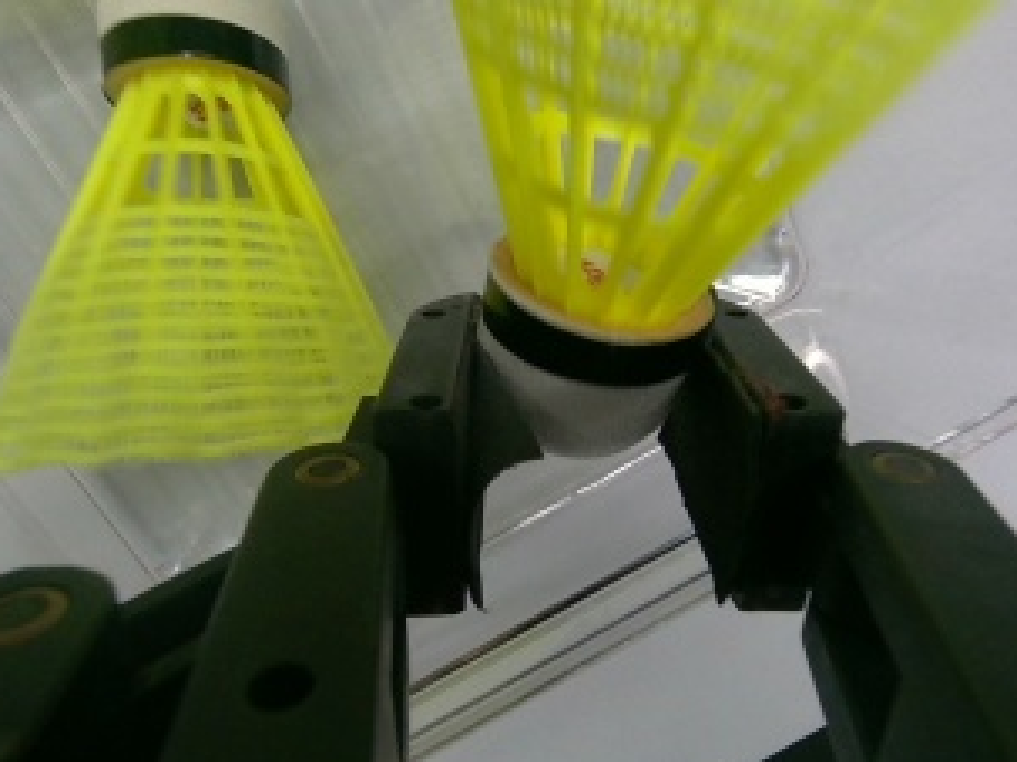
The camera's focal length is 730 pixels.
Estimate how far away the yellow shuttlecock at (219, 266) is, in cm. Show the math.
Physical span ≈ 5.8 cm
Edges: (163, 458), (281, 59)
Apparent span = √((281 − 163)² + (458 − 59)²) = 416 px
Distance from the camera = focal length × physical span ÷ apparent span = 730 × 5.8 ÷ 416 = 10.2 cm
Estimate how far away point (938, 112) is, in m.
0.16
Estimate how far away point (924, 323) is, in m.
0.17
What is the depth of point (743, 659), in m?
0.19
